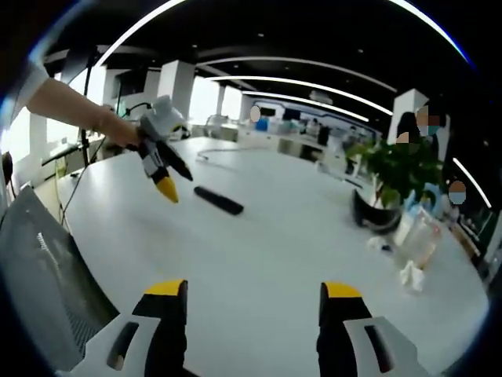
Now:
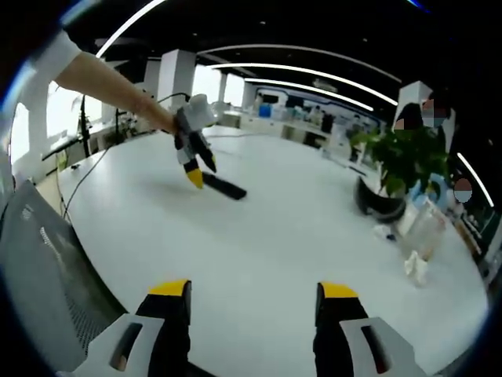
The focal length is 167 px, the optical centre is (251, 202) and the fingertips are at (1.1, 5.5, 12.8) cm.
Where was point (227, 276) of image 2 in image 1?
[225, 284]
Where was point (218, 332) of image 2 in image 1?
[215, 336]
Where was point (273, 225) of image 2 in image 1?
[269, 238]
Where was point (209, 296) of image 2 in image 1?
[206, 304]
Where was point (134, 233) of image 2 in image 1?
[131, 242]
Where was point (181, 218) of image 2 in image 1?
[179, 231]
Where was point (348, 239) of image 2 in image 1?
[344, 251]
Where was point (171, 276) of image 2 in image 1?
[167, 278]
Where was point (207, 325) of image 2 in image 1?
[204, 329]
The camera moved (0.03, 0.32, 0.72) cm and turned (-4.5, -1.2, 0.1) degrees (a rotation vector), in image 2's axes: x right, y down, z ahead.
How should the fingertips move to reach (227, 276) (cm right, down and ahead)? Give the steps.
Same point in image 1: (225, 284)
Lens distortion: small
Without the rotation = (225, 284) rotated by (4.5, 1.2, -0.1) degrees = (230, 268)
Shift in y = 268 - 276 = -8 px, too small to triangulate
Depth by eye ~ 20.6 cm
Right of the camera ~ -3.1 cm
Down from the camera ~ 9.8 cm
From the fingertips = (right, down, depth) - fingertips = (-3.1, 9.8, 20.6) - (1.1, 5.5, 12.8) = (-4.2, 4.3, 7.8) cm
Between the fingers? no
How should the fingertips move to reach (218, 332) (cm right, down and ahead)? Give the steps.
Same point in image 1: (215, 336)
Lens distortion: too large to triangulate
Depth by eye ~ 13.9 cm
Right of the camera ~ -3.6 cm
Down from the camera ~ 14.2 cm
From the fingertips = (right, down, depth) - fingertips = (-3.6, 14.2, 13.9) - (1.1, 5.5, 12.8) = (-4.7, 8.7, 1.1) cm
Between the fingers? no
